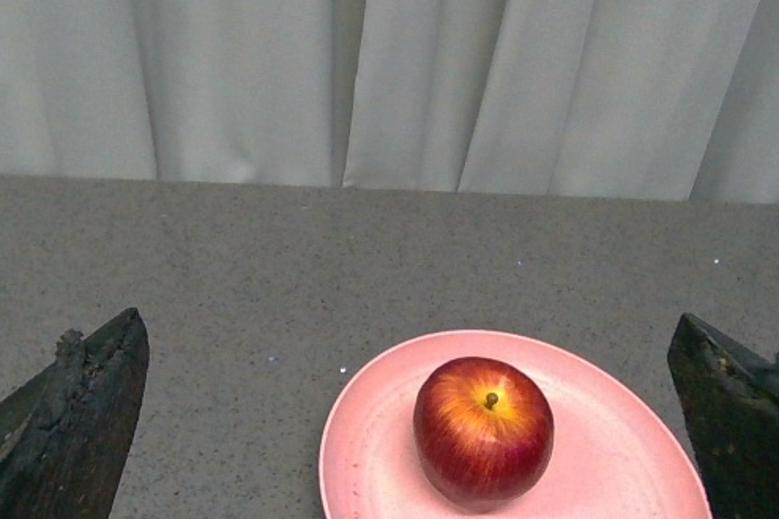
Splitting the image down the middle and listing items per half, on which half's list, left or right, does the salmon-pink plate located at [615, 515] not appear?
left
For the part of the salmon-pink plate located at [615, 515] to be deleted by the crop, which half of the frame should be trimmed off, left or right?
right
